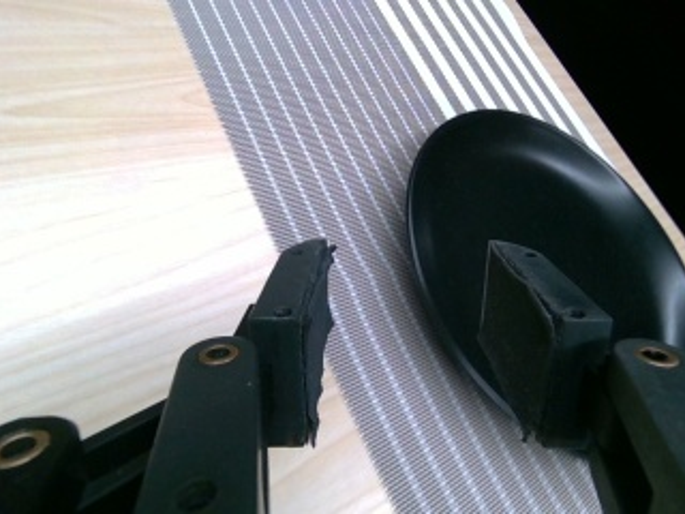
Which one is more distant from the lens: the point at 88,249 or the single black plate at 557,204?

single black plate at 557,204

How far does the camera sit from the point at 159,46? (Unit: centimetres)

25

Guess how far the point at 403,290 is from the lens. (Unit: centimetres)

24

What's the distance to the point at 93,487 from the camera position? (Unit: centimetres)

6

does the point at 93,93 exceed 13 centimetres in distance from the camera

Yes

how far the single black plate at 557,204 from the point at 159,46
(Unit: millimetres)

255

